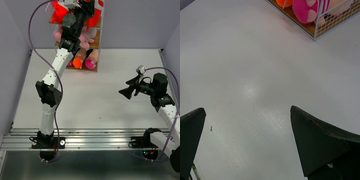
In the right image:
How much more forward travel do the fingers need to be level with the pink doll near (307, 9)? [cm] 30.6
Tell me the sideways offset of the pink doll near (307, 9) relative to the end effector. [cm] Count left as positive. -14.4
